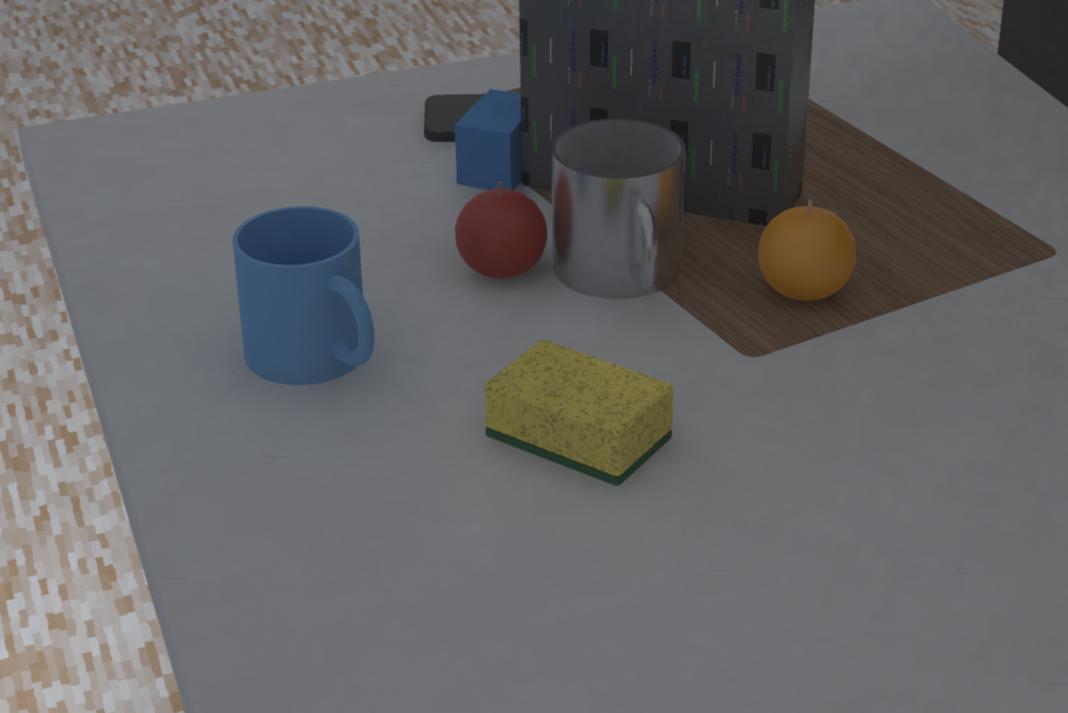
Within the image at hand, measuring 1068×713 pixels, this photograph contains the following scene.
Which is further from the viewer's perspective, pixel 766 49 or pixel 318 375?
pixel 766 49

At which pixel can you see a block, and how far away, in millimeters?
(490, 143), 1497 millimeters

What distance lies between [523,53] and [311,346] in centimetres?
30.6

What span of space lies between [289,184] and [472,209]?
0.206 metres

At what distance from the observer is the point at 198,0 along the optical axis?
401.4cm

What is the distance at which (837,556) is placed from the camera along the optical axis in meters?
1.147

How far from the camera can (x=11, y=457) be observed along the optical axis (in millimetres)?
2711

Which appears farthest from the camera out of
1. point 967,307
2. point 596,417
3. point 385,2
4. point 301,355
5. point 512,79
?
point 385,2

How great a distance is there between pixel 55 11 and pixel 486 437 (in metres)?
2.959

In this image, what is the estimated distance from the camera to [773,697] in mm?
1050

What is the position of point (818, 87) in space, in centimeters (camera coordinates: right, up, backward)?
(23.0, 21.7, -166.4)

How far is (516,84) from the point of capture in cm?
167.4

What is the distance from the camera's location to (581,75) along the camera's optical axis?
57.43 inches

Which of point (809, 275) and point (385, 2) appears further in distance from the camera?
point (385, 2)

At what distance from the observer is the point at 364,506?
1.191 metres

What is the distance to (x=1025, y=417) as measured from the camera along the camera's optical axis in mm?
1261

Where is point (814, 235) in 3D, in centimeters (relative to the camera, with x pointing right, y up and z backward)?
(18.3, 7.9, -134.4)

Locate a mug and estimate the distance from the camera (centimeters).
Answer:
[617,213], 135.0 centimeters

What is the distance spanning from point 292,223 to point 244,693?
1.219 ft
